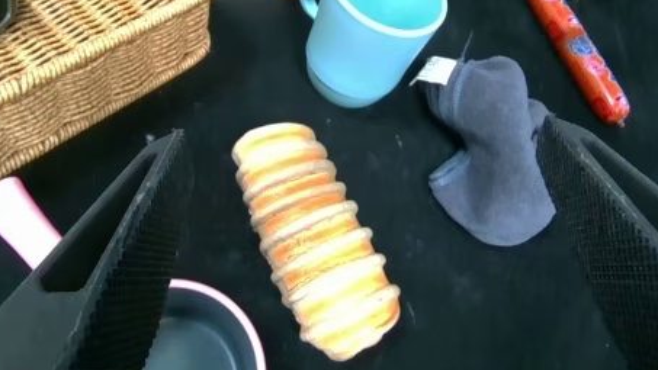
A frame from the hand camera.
Okay, how far behind the bread roll at (313, 257) does the cloth at (496, 157) sit?

62 mm

What distance separates the surface at (358, 144) from the camera?

343 mm

I'd like to know which is nearer the camera: the surface at (41, 245) or the surface at (77, 42).

the surface at (41, 245)

How far does the camera sit from the surface at (225, 193)?

302 mm

depth of the surface at (109, 74)

272 mm

So how far is the surface at (350, 18) from the cloth at (496, 157)?

139 mm

Not the pixel distance, the real one: how far is the bread roll at (313, 257) from the surface at (225, 193)?

78 mm

Find the distance between the surface at (350, 18) and the camera.

274 mm

